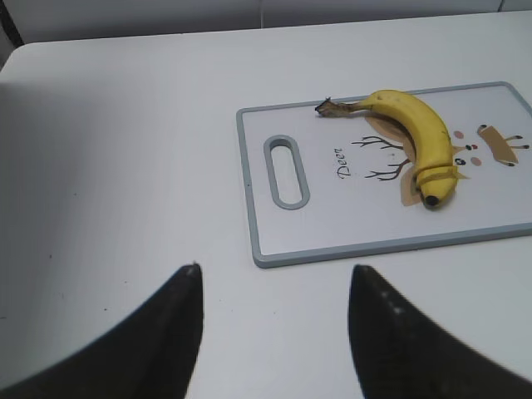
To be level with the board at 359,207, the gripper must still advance 28.6 cm.
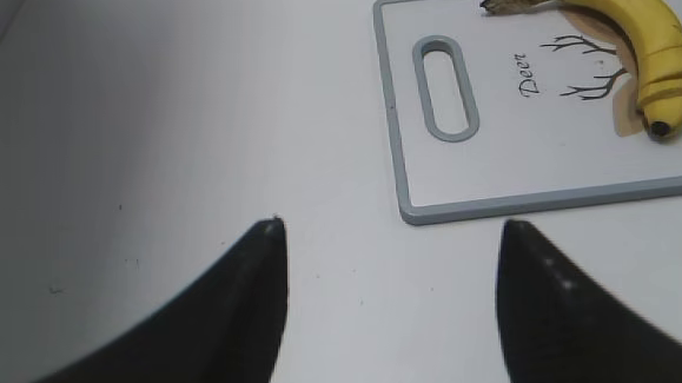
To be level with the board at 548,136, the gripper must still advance 28.2 cm.
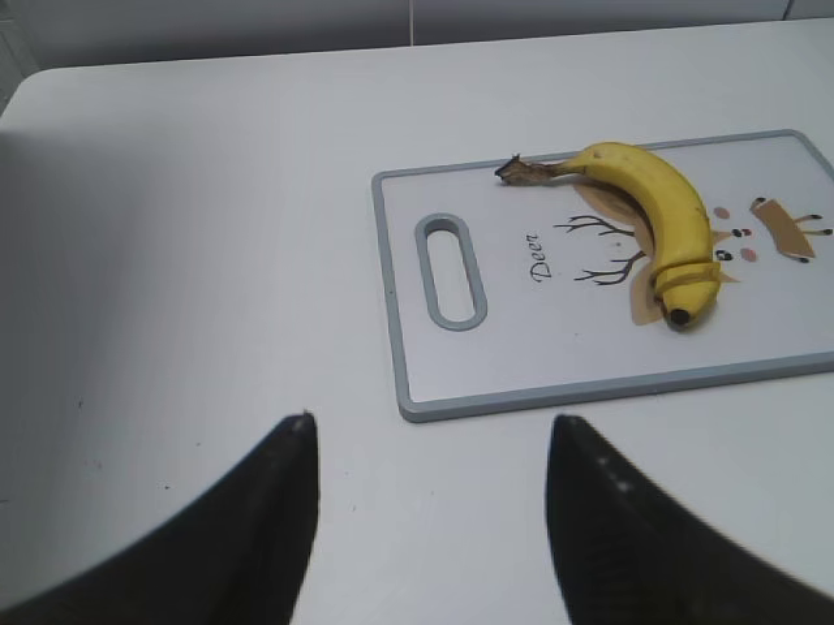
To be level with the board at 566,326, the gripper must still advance 28.6 cm.
